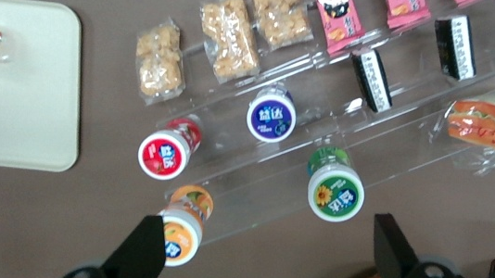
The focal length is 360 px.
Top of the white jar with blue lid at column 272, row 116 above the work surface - 169 millimeters
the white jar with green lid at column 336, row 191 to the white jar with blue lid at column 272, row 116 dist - 109 millimeters
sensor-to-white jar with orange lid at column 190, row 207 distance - 385 millimeters
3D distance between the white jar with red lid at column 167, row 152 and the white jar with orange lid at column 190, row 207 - 68 millimeters
